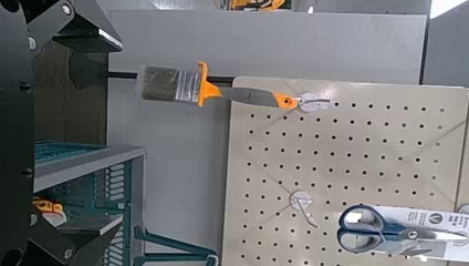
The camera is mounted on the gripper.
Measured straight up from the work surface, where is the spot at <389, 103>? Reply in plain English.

Relative to the work surface, the height of the spot at <389, 103> is 1.1in.

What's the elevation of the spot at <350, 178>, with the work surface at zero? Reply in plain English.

Measured up from the work surface, the spot at <350, 178> is at 1.2in.

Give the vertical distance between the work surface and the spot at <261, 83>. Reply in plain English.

Measured up from the work surface, the spot at <261, 83> is at 1.0in.

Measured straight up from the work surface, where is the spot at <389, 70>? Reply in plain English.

Measured up from the work surface, the spot at <389, 70> is at 0.0in.

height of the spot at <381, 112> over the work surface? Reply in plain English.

Relative to the work surface, the height of the spot at <381, 112> is 1.1in.

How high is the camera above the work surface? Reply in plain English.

The camera is 18.1in above the work surface.

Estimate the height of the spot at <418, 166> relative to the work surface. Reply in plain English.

Measured up from the work surface, the spot at <418, 166> is at 1.2in.

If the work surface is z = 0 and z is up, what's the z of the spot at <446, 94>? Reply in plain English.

The spot at <446, 94> is 1.0in above the work surface.

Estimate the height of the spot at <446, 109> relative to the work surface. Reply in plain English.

Measured up from the work surface, the spot at <446, 109> is at 1.1in.

